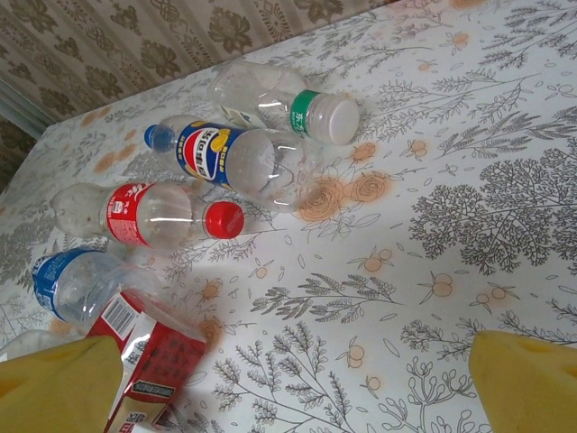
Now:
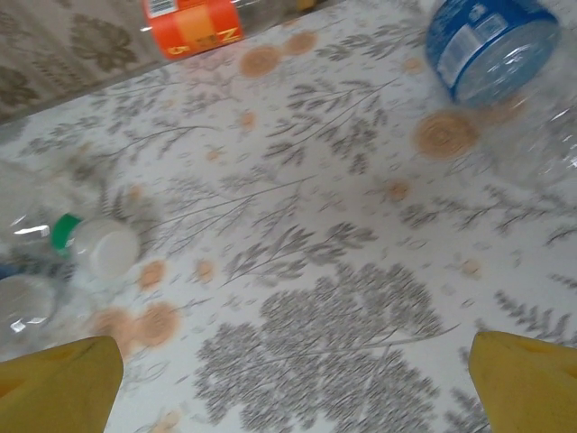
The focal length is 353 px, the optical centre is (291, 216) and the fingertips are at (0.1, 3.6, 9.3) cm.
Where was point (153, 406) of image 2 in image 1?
[366, 245]
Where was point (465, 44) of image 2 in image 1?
out of view
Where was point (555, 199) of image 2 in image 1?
out of view
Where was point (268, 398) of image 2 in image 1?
[491, 240]
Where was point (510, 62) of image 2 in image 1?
out of view
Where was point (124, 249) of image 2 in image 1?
[351, 121]
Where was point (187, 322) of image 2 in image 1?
[400, 184]
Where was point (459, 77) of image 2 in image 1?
out of view
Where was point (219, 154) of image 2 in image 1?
[431, 65]
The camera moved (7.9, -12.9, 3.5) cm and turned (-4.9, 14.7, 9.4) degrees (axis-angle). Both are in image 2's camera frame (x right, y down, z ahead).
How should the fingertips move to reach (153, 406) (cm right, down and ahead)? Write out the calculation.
In image 1: (366, 245)
Lens distortion: small
Corrected for the turn = (366, 245) rotated by (4.9, -14.7, -9.4) degrees = (276, 209)
Shift in y = 209 - 406 = -197 px
Pixels from centre = 209 - 216 = -7 px
Depth = (focal length * move down - pixels from centre * move ahead) / shift = (353 * (-12.9) - (-7) * 3.5) / (-197) = (-4553.7 - (-24.5)) / (-197) = -4529.2 / (-197) = 23.0 cm
Right of the camera ~ -9.1 cm
Down from the camera ~ 12.5 cm
From the fingertips = (right, down, depth) - fingertips = (-9.1, 12.5, 23.0) - (0.1, 3.6, 9.3) = (-9.2, 8.9, 13.7) cm
Would the fingertips close on that exact spot? no
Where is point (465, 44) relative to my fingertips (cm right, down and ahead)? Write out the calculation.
In image 1: out of view, so can't triangulate
Depth by eye ~ 20.0 cm
Right of the camera ~ 10.0 cm
Down from the camera ~ -9.8 cm
From the fingertips = (right, down, depth) - fingertips = (10.0, -9.8, 20.0) - (0.1, 3.6, 9.3) = (9.9, -13.4, 10.7) cm
Would the fingertips close on that exact spot? no
